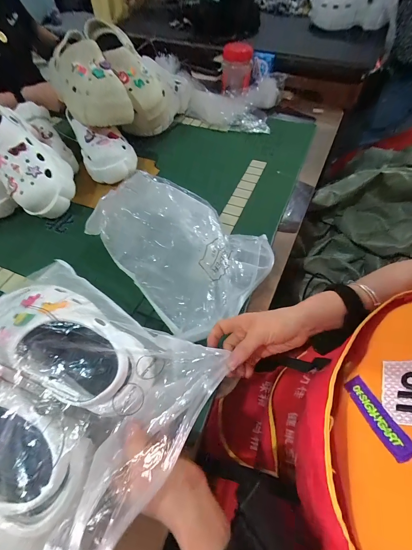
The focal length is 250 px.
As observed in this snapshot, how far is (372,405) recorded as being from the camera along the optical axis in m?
0.177

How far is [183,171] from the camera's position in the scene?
0.792 meters

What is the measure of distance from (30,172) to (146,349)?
0.445 m

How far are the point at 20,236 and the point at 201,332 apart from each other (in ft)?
1.480

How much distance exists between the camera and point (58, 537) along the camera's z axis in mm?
208

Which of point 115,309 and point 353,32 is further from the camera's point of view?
point 353,32

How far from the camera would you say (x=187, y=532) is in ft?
0.699

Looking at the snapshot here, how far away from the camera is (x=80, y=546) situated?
0.199m

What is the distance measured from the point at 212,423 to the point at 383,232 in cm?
56.7

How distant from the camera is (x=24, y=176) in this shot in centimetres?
49.6

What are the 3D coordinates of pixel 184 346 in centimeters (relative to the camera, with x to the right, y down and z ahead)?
(-2.6, 8.7, 30.4)

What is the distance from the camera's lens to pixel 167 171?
2.602 ft

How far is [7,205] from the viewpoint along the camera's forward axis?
0.539 metres

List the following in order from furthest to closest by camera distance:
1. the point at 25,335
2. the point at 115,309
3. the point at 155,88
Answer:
the point at 155,88 → the point at 115,309 → the point at 25,335

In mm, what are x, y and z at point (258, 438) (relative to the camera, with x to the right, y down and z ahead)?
(91, 287, 434)

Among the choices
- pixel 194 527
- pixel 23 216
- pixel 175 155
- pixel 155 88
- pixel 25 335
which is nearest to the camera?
pixel 194 527

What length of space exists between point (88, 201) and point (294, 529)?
67.5cm

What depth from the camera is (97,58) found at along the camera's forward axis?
0.562 m

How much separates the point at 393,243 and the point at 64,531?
71.2cm

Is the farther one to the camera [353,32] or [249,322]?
[353,32]

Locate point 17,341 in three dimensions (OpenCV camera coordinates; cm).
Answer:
(-20.8, 7.3, 27.8)

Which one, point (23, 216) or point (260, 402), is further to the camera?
point (23, 216)

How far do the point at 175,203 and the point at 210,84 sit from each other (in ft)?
2.247
